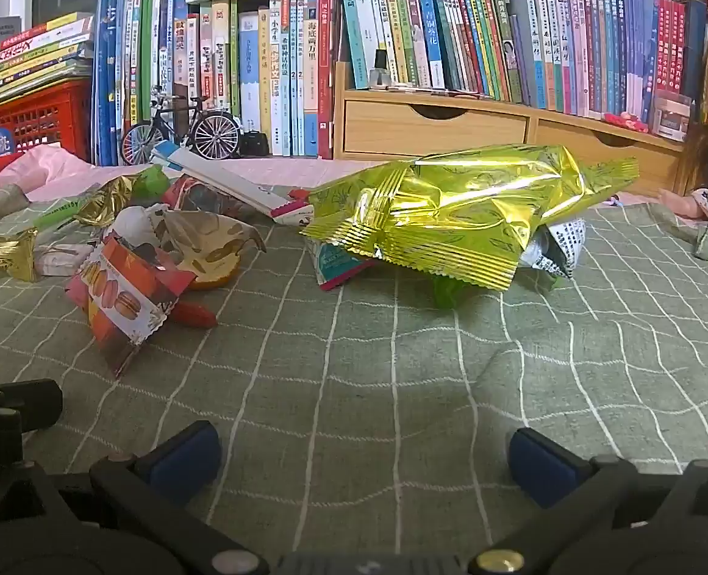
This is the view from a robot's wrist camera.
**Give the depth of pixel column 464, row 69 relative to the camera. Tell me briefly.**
56.1 cm from the camera.

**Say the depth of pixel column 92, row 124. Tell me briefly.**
Estimated at 54.4 cm.

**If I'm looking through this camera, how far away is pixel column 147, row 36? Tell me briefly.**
About 51.3 cm from the camera.

